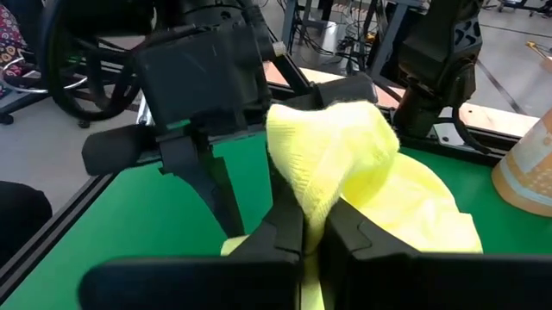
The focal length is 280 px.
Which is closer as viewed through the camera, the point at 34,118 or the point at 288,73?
the point at 288,73

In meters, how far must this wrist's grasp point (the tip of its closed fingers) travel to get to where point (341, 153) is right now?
0.029

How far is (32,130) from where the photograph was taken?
1.485m

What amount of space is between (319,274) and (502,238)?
0.335 m

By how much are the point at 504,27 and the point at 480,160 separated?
15.103 feet

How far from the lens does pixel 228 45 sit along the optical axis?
117mm

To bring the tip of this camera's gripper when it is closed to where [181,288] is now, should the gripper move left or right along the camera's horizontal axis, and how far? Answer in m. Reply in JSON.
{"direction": "left", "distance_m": 0.022}

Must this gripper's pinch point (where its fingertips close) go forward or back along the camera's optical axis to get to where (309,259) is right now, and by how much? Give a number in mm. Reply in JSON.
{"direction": "back", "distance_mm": 24}

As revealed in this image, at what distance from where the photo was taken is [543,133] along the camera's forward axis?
0.311m

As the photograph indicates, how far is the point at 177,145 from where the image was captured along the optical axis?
0.164m

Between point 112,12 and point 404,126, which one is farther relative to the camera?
point 404,126

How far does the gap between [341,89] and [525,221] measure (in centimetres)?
33.6

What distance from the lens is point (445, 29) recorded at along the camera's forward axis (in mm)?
304

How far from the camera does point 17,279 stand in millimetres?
228

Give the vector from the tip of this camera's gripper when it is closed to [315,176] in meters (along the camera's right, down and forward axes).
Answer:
(0.002, -0.012, -0.024)

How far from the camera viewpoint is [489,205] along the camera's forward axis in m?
0.346

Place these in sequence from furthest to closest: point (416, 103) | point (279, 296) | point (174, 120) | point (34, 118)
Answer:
point (34, 118), point (416, 103), point (174, 120), point (279, 296)

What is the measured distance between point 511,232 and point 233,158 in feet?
1.117

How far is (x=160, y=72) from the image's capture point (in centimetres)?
11.8

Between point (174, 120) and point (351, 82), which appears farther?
point (351, 82)

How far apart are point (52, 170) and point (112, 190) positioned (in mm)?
1329

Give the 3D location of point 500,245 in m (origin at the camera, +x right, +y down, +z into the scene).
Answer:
(0.248, 0.100, 0.304)

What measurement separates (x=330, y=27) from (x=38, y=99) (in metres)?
2.169

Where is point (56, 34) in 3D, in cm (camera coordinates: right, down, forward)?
(-11.3, -6.2, 14.3)

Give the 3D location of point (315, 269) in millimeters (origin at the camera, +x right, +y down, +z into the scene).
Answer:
(12, 36, 87)

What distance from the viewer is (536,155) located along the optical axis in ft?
1.041

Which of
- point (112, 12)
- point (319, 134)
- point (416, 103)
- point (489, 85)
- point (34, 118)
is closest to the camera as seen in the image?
point (319, 134)
